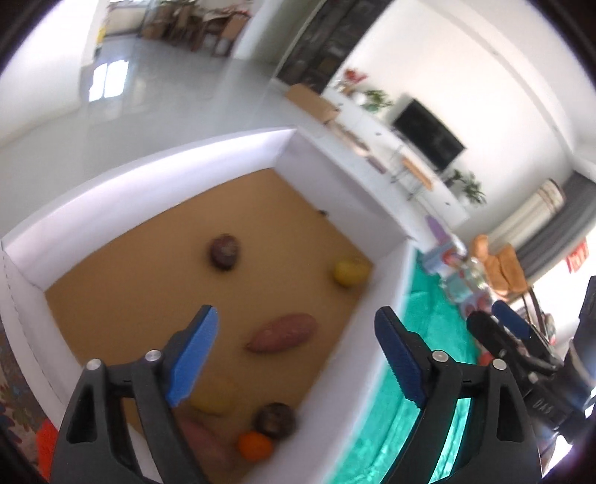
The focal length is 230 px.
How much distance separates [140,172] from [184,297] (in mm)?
142

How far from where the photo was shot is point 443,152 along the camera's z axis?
7.188 ft

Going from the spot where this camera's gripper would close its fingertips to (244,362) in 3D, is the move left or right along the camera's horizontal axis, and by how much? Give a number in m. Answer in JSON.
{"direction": "left", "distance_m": 0.055}

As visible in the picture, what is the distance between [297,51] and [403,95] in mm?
1531

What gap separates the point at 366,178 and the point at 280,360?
2149 mm

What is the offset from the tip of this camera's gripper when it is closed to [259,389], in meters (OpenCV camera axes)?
(-0.038, 0.120, 0.084)

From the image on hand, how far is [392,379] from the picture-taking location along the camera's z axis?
0.30 m

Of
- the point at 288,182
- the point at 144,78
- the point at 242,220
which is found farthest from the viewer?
the point at 144,78

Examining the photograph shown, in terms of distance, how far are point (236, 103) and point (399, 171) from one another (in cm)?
197.6

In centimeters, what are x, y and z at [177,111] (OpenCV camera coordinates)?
(-90.4, -103.7, 137.0)

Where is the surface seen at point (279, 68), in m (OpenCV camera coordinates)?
(-0.224, -2.531, 2.539)

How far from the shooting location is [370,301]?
321mm

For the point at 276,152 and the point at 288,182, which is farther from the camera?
the point at 288,182

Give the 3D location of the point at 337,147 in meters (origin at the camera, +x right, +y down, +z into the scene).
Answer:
(0.439, -1.029, 2.214)

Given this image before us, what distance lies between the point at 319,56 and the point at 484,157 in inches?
95.73

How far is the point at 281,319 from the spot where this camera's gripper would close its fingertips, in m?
0.13

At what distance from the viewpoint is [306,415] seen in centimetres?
19.6

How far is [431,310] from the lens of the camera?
18.27 inches

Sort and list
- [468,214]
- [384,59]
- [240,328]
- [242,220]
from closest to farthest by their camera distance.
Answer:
[240,328], [242,220], [384,59], [468,214]

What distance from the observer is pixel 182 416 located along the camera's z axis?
0.518 feet

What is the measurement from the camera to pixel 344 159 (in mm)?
2114

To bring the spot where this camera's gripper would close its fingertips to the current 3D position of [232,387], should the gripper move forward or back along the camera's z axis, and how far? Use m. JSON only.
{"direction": "forward", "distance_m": 0.047}

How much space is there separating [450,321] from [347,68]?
3.02m

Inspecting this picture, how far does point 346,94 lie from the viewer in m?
2.42

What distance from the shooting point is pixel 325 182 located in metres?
0.41

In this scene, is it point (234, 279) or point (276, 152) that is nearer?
point (234, 279)

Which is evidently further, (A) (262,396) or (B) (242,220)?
(B) (242,220)
